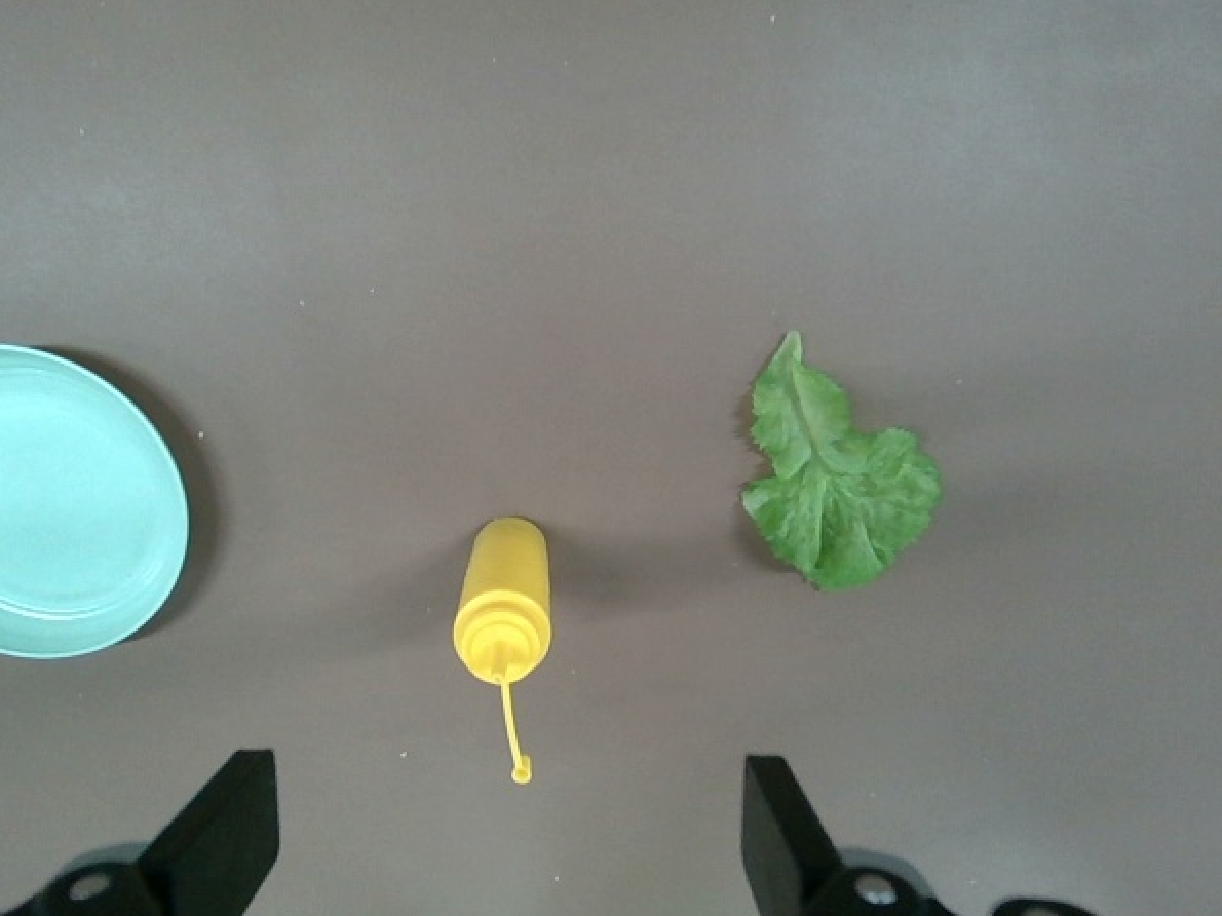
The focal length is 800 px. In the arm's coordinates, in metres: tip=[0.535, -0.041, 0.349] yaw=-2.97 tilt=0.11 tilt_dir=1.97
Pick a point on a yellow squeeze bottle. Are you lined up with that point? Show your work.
Yellow squeeze bottle: at (504, 619)
Going straight down, the gripper lands at: (532, 454)
Error right in the picture ≈ -0.013 m
Error up in the picture ≈ -0.052 m
Picture right, in the arm's axes = (cos(yaw), sin(yaw)) = (cos(-2.97), sin(-2.97)) = (-0.985, -0.171)
Picture up, in the arm's axes = (-sin(yaw), cos(yaw)) = (0.171, -0.985)
Move = error right * picture right + error up * picture up = -0.013 * (-0.985, -0.171) + (-0.052) * (0.171, -0.985) = (0.004, 0.053) m
New position = tip + move = (0.535, -0.041) + (0.004, 0.053) = (0.539, 0.012) m
Length of the move = sqrt(0.004^2 + 0.053^2) = 0.053 m
Lined up (within 0.02 m)? 0.053 >= 0.02, so no
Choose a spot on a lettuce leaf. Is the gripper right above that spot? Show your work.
Lettuce leaf: at (849, 500)
Going straight down, the gripper lands at: (532, 454)
Error right in the picture ≈ 0.203 m
Error up in the picture ≈ -0.033 m
Picture right, in the arm's axes = (cos(yaw), sin(yaw)) = (cos(-2.97), sin(-2.97)) = (-0.985, -0.171)
Picture up, in the arm's axes = (-sin(yaw), cos(yaw)) = (0.171, -0.985)
Move = error right * picture right + error up * picture up = 0.203 * (-0.985, -0.171) + (-0.033) * (0.171, -0.985) = (-0.206, -0.002) m
New position = tip + move = (0.535, -0.041) + (-0.206, -0.002) = (0.329, -0.043) m
Length of the move = sqrt((-0.206)^2 + (-0.002)^2) = 0.206 m
Lined up (within 0.02 m)? 0.206 >= 0.02, so no
